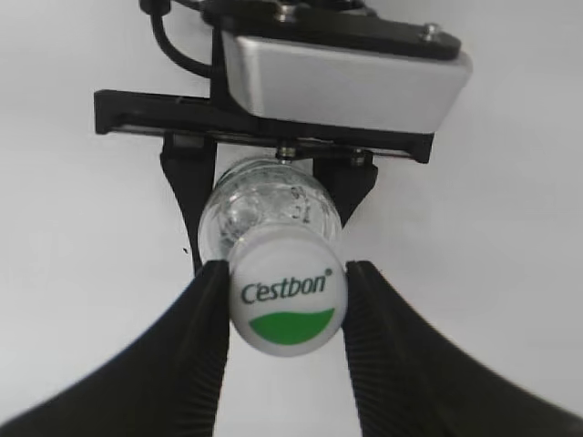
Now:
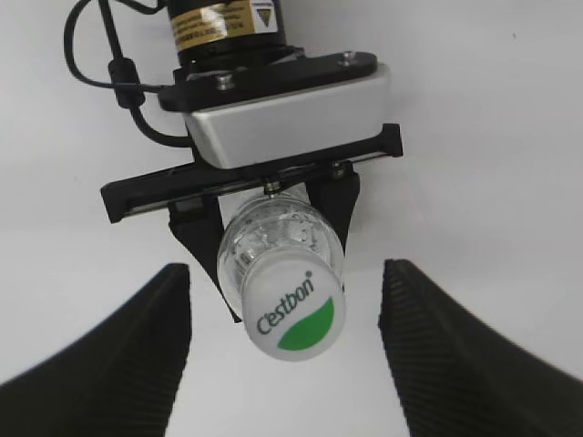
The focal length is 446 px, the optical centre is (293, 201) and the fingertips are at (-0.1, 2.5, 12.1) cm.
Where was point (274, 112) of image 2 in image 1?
[332, 67]
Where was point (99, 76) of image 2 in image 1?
out of view
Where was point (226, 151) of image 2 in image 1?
[263, 94]
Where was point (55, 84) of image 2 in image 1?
out of view
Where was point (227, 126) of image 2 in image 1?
[274, 65]
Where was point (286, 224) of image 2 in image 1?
[280, 195]
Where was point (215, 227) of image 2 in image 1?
[208, 174]
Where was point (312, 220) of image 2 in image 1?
[315, 201]
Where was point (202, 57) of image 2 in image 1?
out of view
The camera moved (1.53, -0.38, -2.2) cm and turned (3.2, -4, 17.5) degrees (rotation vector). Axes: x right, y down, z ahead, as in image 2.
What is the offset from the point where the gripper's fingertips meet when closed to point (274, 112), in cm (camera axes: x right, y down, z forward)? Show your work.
Same point in image 1: (332, 67)
Lens distortion: small
Without the rotation = (332, 67) rotated by (-3.2, 4, -17.5) degrees = (324, 83)
Disparity in x = 324 - 274 = 50 px
Pixels from centre = 324 - 293 = 31 px
Depth = (focal length * move right - pixels from centre * move ahead) / disparity = (446 * 1.53 - 31 * (-2.2)) / 50 = (682.38 - (-68.2)) / 50 = 750.58 / 50 = 15.0 cm
Right of the camera = (x - centre x) * depth / focal length = (274 - 293) * 15.0 / 446 = -0.6 cm
Down from the camera = (y - centre y) * depth / focal length = (112 - 201) * 15.0 / 446 = -3.0 cm
Offset = (right, down, depth) - fingertips = (-0.6, -3.0, 15.0) - (-0.1, 2.5, 12.1) = (-0.5, -5.5, 2.9) cm
Between the fingers? no
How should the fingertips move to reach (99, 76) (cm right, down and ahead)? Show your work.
Same point in image 1: out of view, so can't triangulate
Depth ≈ 29.6 cm
Right of the camera ≈ -12.7 cm
Down from the camera ≈ -8.2 cm
Offset = (right, down, depth) - fingertips = (-12.7, -8.2, 29.6) - (-0.1, 2.5, 12.1) = (-12.6, -10.7, 17.5) cm
Between the fingers? no
